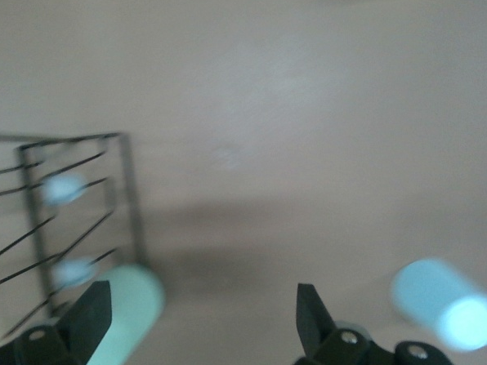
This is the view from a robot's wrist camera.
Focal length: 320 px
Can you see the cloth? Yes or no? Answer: No
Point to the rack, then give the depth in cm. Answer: x=62, y=215, 39.2 cm
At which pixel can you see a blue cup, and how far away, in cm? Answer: x=442, y=305, 32.0 cm
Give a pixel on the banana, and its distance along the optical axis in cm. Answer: I'd need a view that shows the banana, and this one doesn't.
